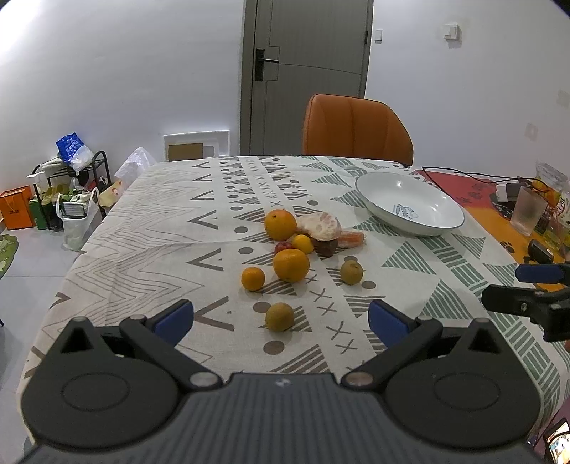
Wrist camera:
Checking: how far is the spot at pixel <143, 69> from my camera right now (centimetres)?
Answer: 128.9
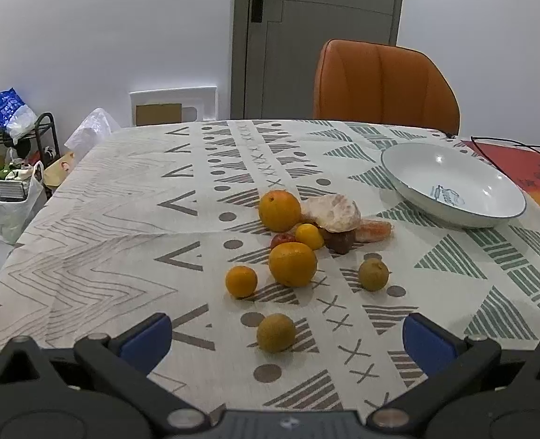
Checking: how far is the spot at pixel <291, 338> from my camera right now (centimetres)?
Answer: 22.8
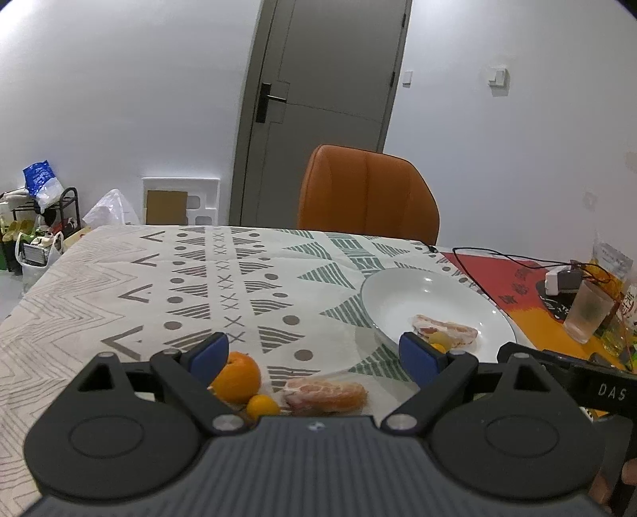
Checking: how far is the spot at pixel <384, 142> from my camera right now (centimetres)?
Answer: 173.0
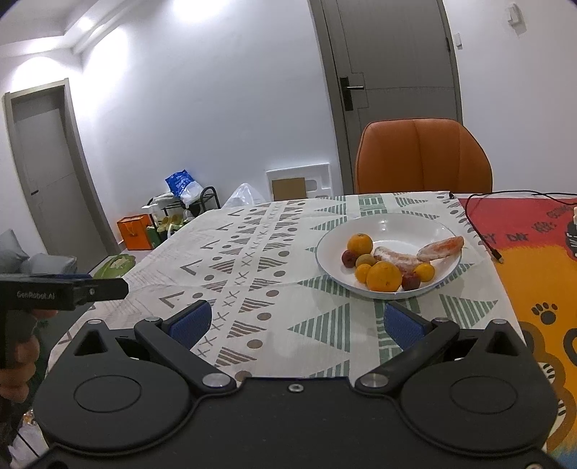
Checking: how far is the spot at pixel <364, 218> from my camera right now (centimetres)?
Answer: 44.5
